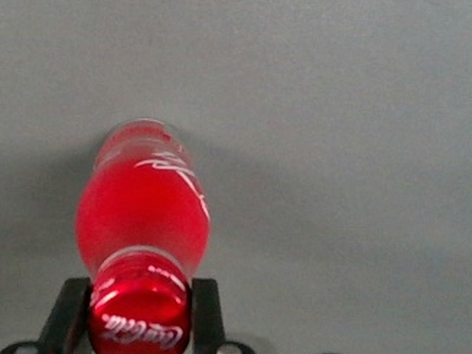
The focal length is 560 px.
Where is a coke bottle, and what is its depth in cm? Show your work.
Position in the image: (140, 218)
Endpoints: (81, 255), (207, 238)
Size in the image = √((207 − 81)² + (255 − 238)²) = 127 px
Physical size ≈ 4.4 cm
Distance from the camera = focal length × physical size ÷ size in the image = 560 × 4.4 ÷ 127 = 19.4 cm
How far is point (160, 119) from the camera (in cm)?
32.0
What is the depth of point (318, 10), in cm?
31.6
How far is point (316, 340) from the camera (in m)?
0.344
